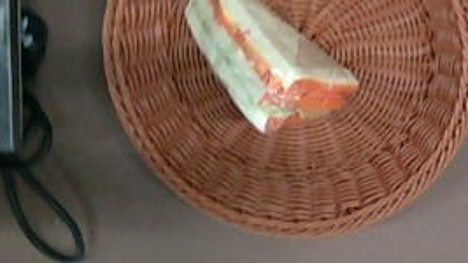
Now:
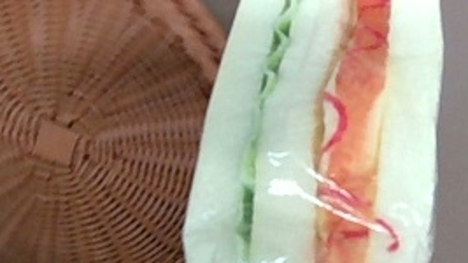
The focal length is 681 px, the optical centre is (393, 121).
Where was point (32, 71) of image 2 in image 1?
out of view
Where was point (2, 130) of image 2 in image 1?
hidden
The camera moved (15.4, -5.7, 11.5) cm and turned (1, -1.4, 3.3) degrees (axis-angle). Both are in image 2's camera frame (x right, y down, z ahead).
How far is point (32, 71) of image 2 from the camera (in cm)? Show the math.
Match in image 1: out of view, so can't triangulate
Depth by eye ≈ 43.1 cm
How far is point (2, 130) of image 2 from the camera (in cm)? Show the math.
Match in image 1: hidden, so can't triangulate
Depth by eye ≈ 44.6 cm
